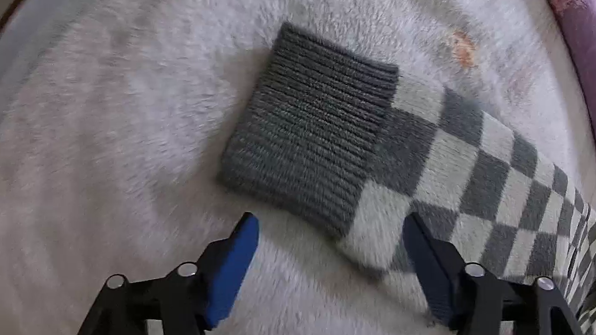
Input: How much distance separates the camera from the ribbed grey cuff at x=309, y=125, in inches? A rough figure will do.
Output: I'd say 6 in.
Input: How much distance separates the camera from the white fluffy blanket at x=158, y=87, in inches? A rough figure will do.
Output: I'd say 6 in.
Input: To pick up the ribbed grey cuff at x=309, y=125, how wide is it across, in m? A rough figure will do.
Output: I'd say 0.09 m.
